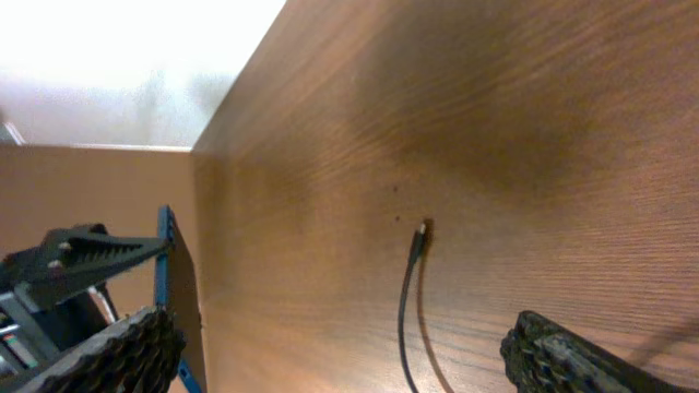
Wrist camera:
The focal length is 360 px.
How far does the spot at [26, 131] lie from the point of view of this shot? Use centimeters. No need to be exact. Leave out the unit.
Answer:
74
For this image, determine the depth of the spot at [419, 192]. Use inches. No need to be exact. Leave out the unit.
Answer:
11
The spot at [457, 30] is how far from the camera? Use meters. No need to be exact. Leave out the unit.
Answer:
0.24
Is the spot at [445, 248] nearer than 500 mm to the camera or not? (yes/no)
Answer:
Yes
